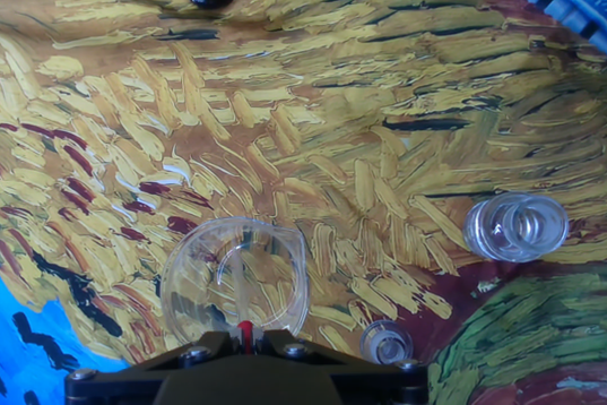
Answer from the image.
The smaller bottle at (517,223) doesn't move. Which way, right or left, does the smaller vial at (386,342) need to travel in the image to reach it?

right

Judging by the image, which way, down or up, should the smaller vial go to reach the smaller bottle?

up

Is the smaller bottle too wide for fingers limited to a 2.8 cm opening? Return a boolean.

true

